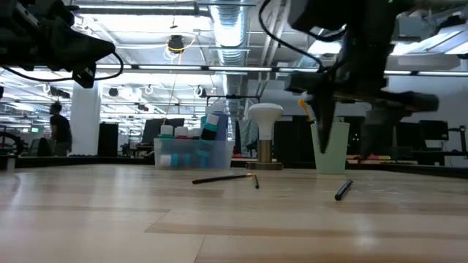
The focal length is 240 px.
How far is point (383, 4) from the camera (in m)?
0.280
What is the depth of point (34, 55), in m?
0.346
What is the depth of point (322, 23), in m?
0.289
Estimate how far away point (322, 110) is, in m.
0.292
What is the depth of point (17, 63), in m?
0.366
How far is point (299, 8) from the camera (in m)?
0.283
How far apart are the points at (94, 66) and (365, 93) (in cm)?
47.2
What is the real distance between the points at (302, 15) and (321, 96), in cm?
9.7
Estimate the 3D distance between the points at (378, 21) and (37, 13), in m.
0.476
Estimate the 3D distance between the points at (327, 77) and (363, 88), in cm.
5.1
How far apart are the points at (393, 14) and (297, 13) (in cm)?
11.5
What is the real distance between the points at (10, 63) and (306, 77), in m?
0.442
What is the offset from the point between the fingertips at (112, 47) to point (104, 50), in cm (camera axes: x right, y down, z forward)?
-0.7, 0.7, -0.9
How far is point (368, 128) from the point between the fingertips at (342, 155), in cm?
5.2
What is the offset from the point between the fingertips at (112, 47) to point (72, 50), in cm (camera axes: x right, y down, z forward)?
-4.6, 1.2, -2.5
